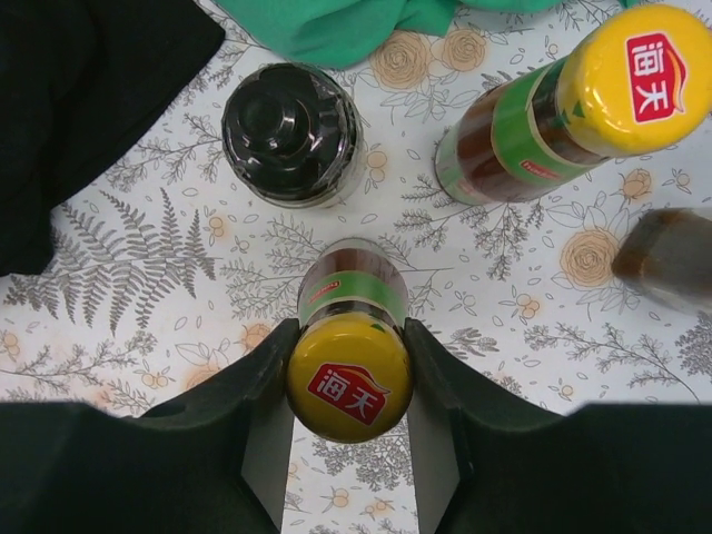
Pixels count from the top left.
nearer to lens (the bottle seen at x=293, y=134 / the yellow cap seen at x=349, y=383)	yellow cap
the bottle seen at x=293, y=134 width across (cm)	5.9
